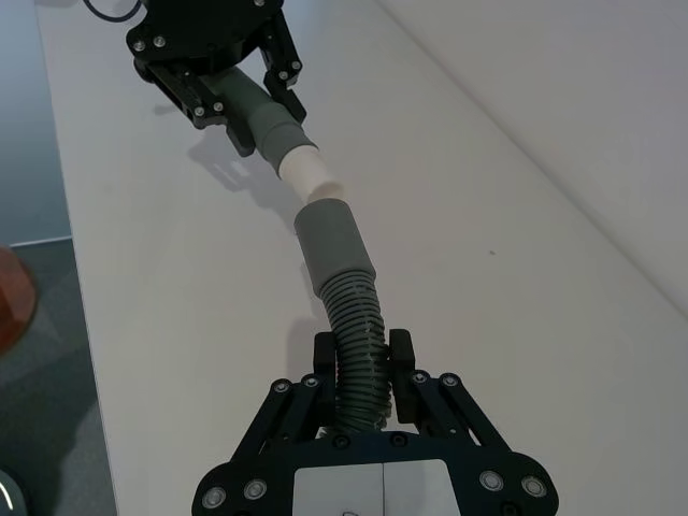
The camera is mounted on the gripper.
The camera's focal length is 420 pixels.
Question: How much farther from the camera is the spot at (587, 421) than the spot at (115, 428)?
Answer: 4.4 cm

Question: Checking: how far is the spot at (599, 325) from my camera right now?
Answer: 34.4 cm

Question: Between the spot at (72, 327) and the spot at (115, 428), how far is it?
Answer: 90.4 cm

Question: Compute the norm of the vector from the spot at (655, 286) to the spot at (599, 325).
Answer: 8.3 cm

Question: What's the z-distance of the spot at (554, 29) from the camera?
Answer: 44.1 cm

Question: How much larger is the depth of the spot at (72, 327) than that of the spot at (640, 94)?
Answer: 60.9 cm

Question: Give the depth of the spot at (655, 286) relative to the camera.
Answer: 37.6 cm

